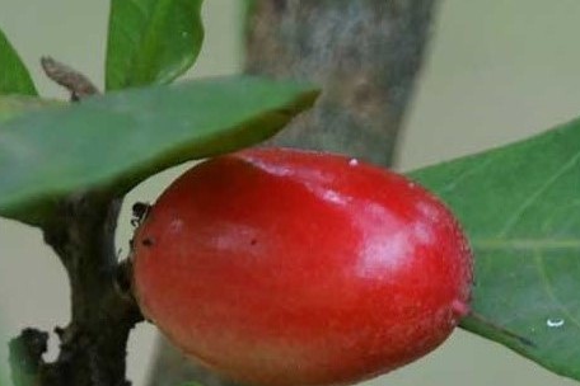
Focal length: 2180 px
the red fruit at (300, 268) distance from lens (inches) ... 5.5
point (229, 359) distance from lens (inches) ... 5.7
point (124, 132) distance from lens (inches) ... 4.5
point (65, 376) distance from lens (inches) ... 6.5
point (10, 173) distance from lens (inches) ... 4.2
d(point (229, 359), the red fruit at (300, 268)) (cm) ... 0.8
